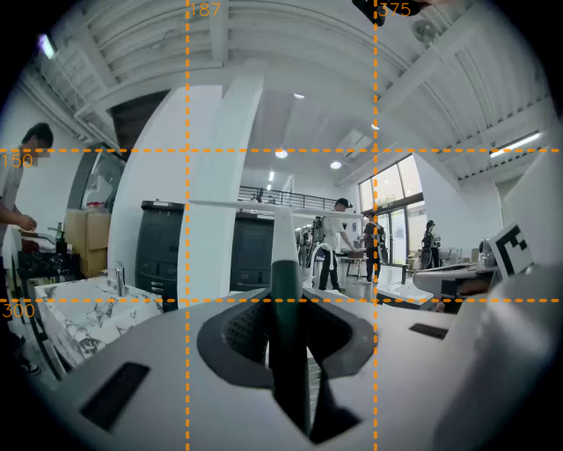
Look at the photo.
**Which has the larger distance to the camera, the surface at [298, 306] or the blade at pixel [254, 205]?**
The blade at pixel [254, 205]

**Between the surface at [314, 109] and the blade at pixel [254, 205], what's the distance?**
Roughly 16.9 feet

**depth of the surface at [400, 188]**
Roughly 13.1 feet

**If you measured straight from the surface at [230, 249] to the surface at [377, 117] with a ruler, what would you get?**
Roughly 19.0 feet

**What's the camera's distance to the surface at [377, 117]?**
Roughly 10.6 feet

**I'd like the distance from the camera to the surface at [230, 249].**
Roughly 2.3 feet

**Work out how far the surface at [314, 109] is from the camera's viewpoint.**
Roughly 11.6 feet

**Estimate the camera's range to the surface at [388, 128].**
Roughly 11.3 feet

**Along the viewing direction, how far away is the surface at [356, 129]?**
Roughly 12.7 feet

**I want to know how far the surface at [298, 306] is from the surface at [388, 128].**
Roughly 20.4 feet

